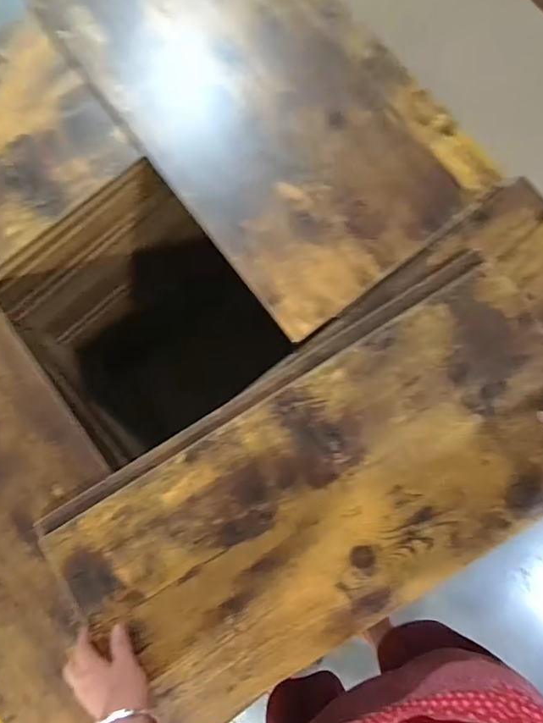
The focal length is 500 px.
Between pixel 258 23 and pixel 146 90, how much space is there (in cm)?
16.3

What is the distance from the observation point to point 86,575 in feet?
1.715

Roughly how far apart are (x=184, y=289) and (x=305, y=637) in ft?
2.161

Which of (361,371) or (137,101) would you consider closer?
(361,371)

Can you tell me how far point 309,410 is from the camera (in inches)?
21.69

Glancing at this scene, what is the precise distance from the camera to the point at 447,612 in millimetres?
1298

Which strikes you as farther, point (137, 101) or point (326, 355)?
point (137, 101)

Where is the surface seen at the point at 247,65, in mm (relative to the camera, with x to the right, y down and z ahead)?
(-30, -357, 678)

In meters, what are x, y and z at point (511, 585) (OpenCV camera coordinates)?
(0.654, 0.619, 1.278)

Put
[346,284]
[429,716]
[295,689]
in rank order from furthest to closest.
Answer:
[295,689] → [346,284] → [429,716]

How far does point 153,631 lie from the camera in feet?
1.655

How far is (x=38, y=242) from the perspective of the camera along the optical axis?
2.157ft

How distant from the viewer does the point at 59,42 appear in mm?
695

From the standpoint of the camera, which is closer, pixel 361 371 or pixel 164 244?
pixel 361 371

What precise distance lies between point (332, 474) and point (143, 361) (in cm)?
53.4

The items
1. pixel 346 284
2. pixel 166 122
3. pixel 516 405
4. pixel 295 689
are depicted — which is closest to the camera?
pixel 516 405

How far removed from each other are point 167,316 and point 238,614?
1.954 feet

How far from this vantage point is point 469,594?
4.273 ft

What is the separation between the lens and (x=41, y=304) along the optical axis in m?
0.756

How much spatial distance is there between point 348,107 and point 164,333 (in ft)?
1.632

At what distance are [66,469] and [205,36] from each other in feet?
1.837

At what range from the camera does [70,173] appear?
67.7cm

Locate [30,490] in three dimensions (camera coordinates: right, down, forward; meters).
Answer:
(-0.287, 0.158, 0.573)
